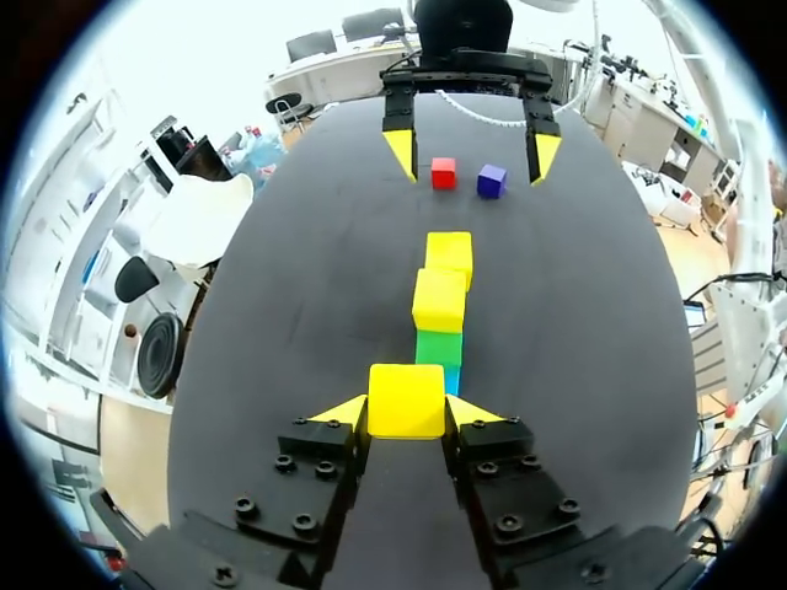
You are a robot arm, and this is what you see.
Taking depth into account, the green cube at (x=435, y=347) and the small yellow cube at (x=438, y=301) are 34 millimeters apart.
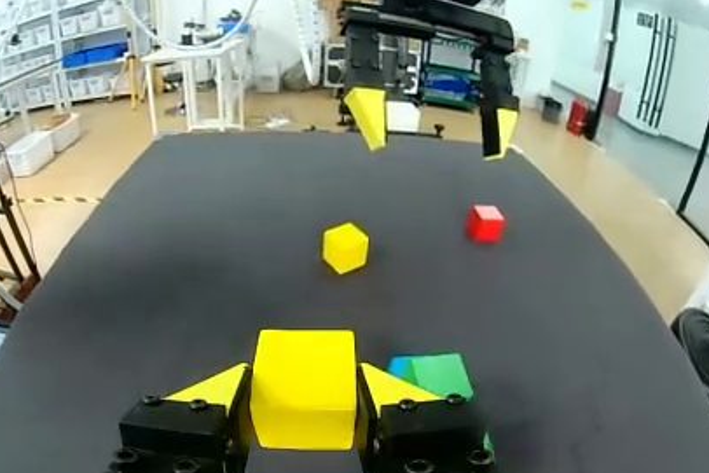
Taking depth into account, the red cube at (x=486, y=220) and the yellow cube at (x=346, y=243) are 164 millimeters apart.
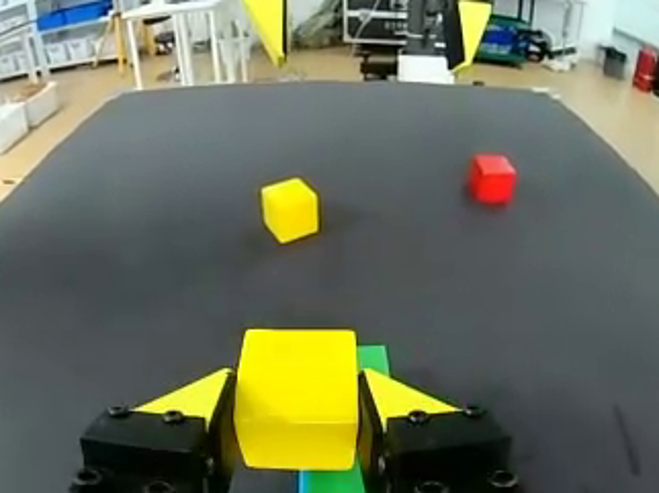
Taking depth into account, the yellow cube at (x=291, y=211) and the red cube at (x=492, y=181) are 166 millimeters apart.
